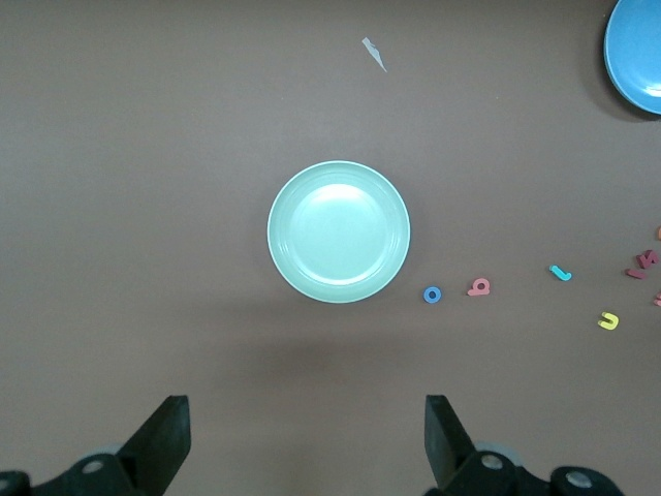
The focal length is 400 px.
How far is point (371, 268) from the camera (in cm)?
57.9
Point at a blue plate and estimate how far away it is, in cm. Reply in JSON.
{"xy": [632, 43], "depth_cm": 55.1}
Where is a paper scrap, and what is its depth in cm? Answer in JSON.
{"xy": [368, 43], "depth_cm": 55.1}
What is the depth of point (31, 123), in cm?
55.1
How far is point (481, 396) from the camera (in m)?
0.611
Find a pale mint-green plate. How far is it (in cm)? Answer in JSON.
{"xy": [338, 229], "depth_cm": 57.4}
